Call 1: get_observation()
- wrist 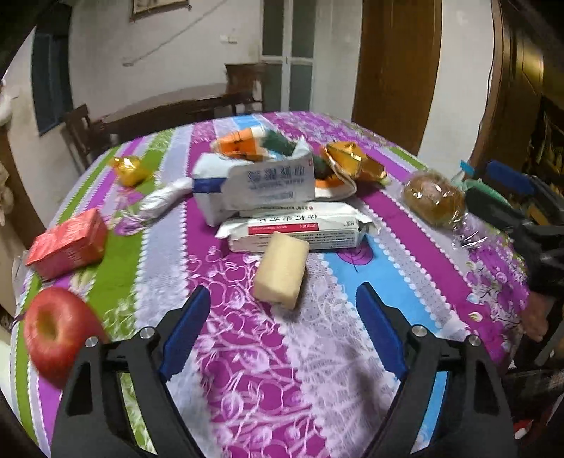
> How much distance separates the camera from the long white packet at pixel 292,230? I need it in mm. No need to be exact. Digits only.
180
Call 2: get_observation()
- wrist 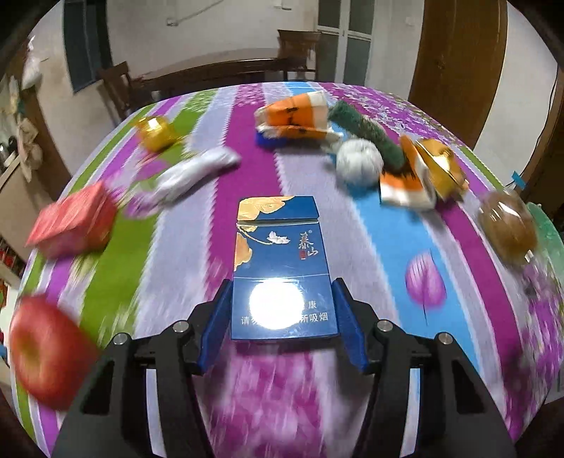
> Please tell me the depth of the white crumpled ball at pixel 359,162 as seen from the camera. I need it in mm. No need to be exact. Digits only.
167
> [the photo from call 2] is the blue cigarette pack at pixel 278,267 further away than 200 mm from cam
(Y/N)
N
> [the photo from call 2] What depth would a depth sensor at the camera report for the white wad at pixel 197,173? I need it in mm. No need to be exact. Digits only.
179
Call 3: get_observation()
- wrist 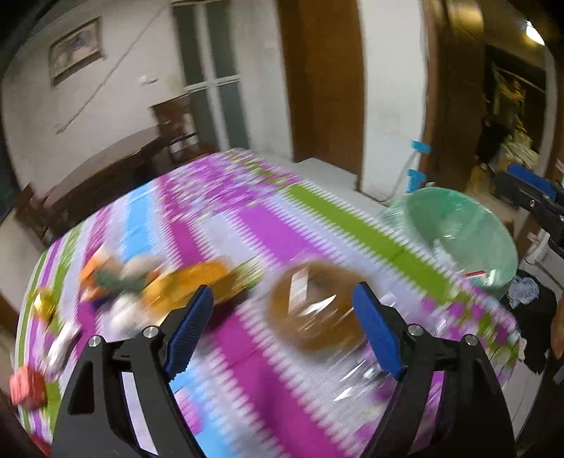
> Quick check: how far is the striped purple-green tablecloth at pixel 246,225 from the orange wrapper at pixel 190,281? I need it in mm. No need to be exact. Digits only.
133
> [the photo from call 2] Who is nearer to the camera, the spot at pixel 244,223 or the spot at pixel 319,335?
spot at pixel 319,335
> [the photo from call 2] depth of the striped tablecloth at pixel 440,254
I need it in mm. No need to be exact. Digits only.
142
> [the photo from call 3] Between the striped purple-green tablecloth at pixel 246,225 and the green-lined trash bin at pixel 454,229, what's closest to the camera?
striped purple-green tablecloth
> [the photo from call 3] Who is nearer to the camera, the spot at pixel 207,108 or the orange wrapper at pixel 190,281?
orange wrapper at pixel 190,281
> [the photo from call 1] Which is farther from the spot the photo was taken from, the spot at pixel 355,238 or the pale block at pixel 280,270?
spot at pixel 355,238
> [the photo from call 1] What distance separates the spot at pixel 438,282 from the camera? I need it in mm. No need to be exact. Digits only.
162
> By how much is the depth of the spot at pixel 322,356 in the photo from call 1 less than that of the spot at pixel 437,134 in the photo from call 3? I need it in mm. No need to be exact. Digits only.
910
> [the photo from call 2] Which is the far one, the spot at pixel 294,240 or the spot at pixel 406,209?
spot at pixel 406,209
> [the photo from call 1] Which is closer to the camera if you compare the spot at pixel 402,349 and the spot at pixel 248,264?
spot at pixel 402,349
